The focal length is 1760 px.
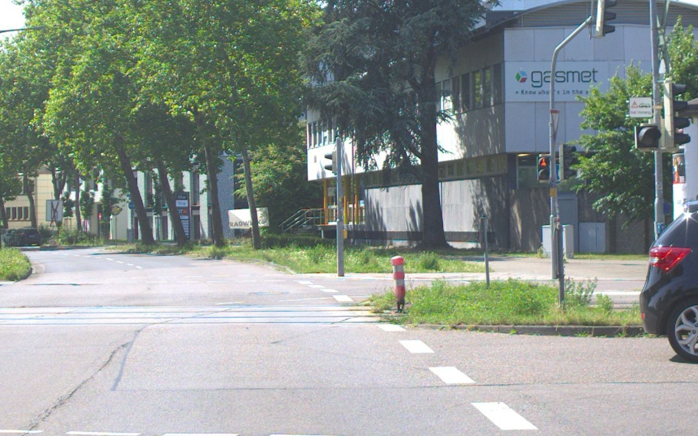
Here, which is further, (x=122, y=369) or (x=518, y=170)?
(x=518, y=170)

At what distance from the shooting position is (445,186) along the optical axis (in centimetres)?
6886

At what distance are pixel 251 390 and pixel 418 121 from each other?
1990 inches

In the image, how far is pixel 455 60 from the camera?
75729 millimetres

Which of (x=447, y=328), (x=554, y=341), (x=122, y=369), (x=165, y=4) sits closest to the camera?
(x=122, y=369)

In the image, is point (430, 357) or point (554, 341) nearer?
point (430, 357)

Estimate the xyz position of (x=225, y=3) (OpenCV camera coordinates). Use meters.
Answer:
(-4.49, -7.73, 63.59)

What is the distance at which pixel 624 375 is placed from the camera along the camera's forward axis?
15522 millimetres

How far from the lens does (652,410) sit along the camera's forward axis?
13.2 meters

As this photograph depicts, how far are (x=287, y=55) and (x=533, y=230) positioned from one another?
11576 mm

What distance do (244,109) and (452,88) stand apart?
856cm

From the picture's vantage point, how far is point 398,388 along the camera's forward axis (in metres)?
14.9

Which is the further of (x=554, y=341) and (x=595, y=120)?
(x=595, y=120)

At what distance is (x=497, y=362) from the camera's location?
17059mm

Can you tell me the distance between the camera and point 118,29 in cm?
7464

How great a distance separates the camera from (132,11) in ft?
243

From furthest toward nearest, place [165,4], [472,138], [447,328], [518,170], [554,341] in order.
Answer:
[472,138], [518,170], [165,4], [447,328], [554,341]

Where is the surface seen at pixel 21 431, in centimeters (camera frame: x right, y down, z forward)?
(-226, 146, 1208)

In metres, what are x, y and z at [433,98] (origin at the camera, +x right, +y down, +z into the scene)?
(3.21, -4.49, 66.50)

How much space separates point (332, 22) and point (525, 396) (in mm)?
51692

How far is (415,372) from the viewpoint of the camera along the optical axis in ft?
52.9

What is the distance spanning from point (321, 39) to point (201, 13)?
4.33 metres

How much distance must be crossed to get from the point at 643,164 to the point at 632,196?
108 centimetres
